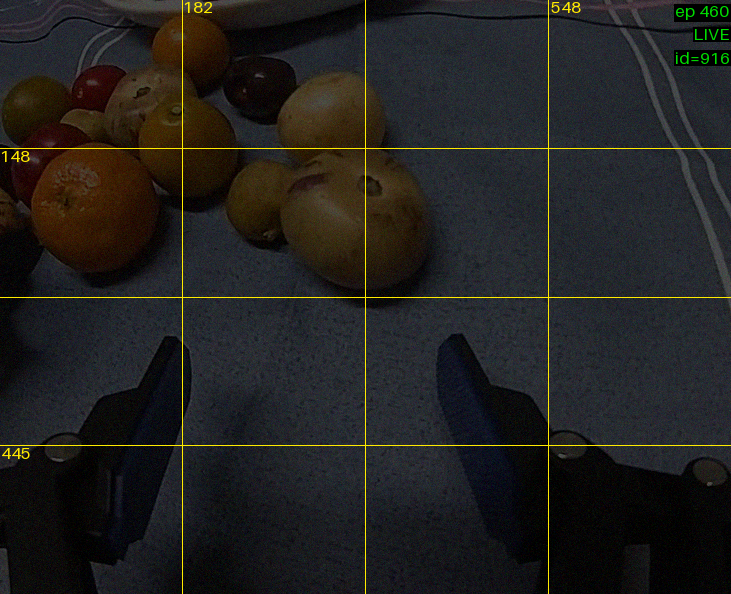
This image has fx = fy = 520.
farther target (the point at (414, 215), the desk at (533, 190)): The desk at (533, 190)
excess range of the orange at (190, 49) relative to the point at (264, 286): 0.04 m
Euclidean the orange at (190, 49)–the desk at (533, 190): 0.16 m
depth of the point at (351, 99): 0.17 m
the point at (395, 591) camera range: 0.11 m
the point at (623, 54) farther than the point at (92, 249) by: 0.06 m
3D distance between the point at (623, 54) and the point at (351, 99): 0.15 m
